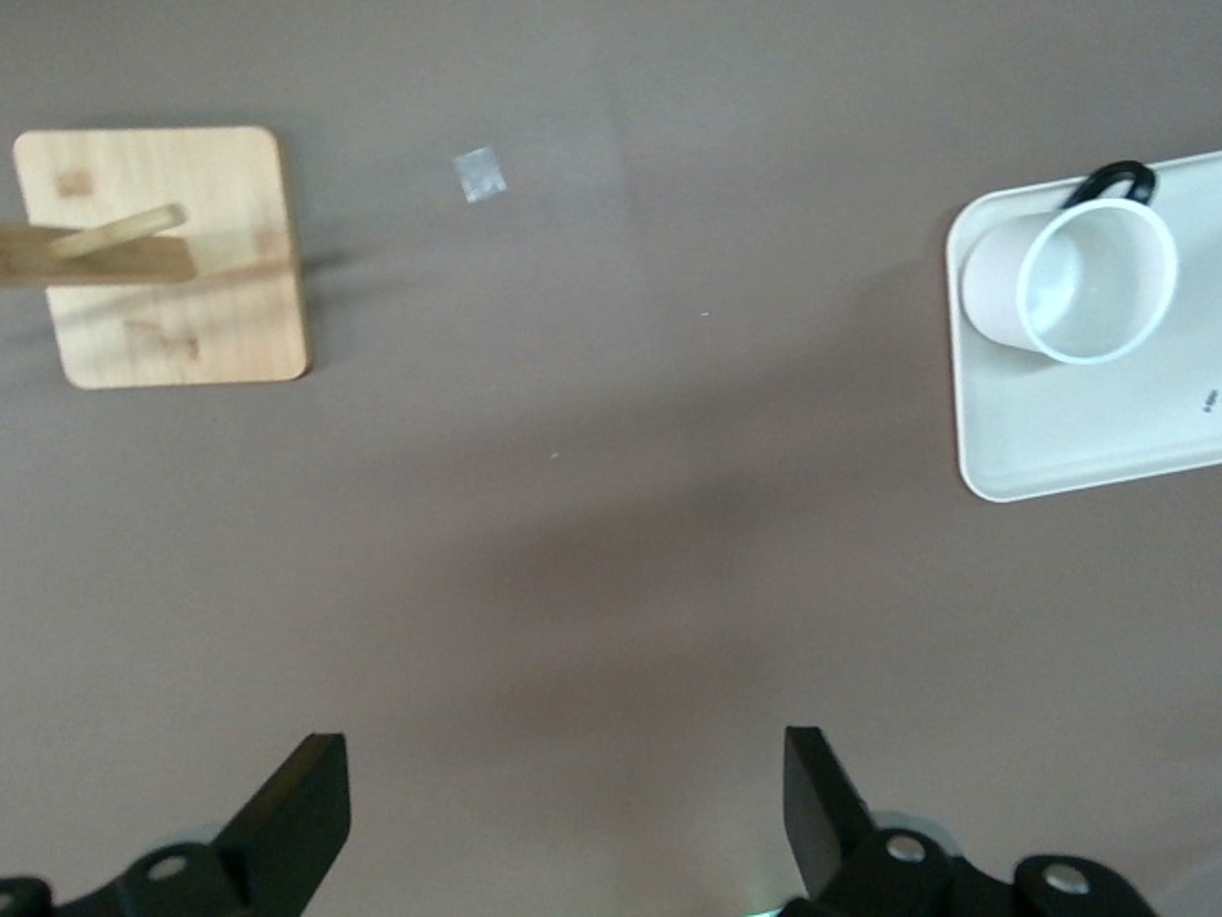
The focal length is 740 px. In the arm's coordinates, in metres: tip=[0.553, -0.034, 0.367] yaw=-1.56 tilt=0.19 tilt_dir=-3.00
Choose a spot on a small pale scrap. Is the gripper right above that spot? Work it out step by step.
Small pale scrap: pixel (478, 167)
Going straight down, the gripper lands at: (588, 412)
Error right in the picture ~ -0.067 m
Error up in the picture ~ 0.164 m
Picture right, in the arm's axes = (cos(yaw), sin(yaw)) = (cos(-1.56), sin(-1.56)) = (0.011, -1.000)
Picture up, in the arm's axes = (-sin(yaw), cos(yaw)) = (1.000, 0.011)
Move = error right * picture right + error up * picture up = -0.067 * (0.011, -1.000) + 0.164 * (1.000, 0.011) = (0.163, 0.069) m
Goal = tip + move = (0.553, -0.034) + (0.163, 0.069) = (0.716, 0.035) m
Distance to move = sqrt(0.163**2 + 0.069**2) = 0.177 m
Lined up (within 0.02 m)? 0.177 >= 0.02, so no
